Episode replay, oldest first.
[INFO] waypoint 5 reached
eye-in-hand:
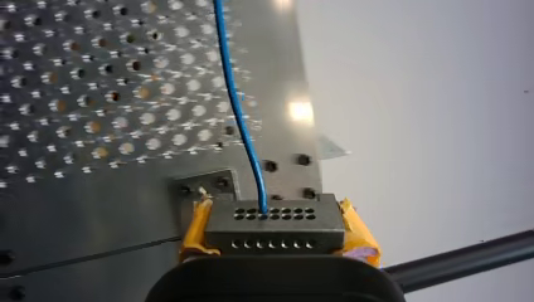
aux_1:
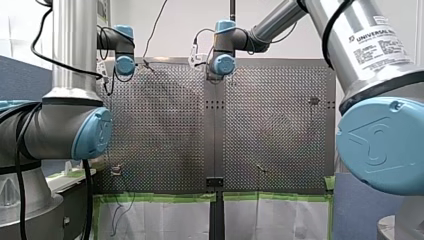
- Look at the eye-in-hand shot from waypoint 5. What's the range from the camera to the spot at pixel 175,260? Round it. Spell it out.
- thirty-one centimetres
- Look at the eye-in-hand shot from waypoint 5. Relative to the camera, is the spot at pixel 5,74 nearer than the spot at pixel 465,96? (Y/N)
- Y
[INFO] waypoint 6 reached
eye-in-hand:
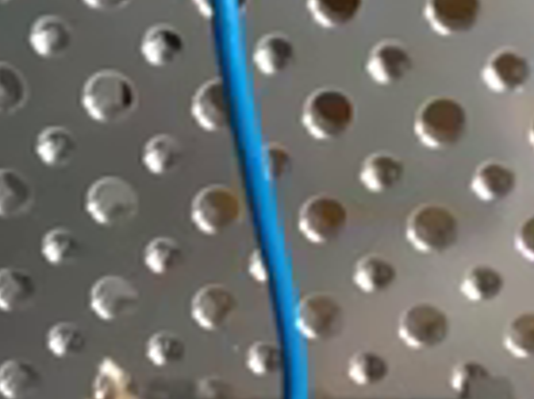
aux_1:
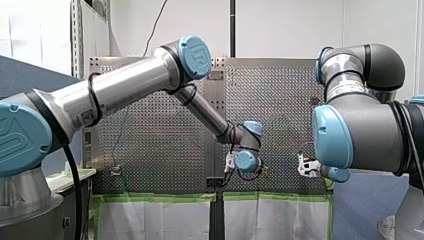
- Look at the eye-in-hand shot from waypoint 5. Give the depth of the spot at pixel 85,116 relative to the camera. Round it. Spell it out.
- twenty-eight centimetres
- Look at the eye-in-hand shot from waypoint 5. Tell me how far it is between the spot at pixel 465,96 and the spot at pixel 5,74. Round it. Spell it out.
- thirty-nine centimetres
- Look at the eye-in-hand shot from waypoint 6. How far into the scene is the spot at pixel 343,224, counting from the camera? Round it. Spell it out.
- twenty-two centimetres
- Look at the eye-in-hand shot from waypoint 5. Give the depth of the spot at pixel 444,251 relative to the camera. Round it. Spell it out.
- forty-one centimetres
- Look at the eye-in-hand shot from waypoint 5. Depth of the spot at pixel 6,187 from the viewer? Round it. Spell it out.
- twenty-eight centimetres
